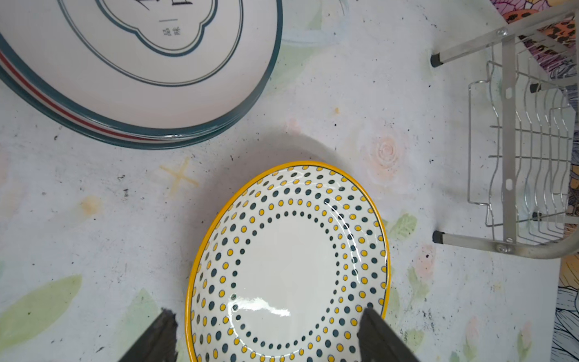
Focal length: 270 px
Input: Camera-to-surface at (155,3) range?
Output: 172mm
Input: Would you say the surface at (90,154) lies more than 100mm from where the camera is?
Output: Yes
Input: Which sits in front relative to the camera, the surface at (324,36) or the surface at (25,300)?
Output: The surface at (25,300)
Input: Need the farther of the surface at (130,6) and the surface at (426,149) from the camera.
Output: The surface at (426,149)
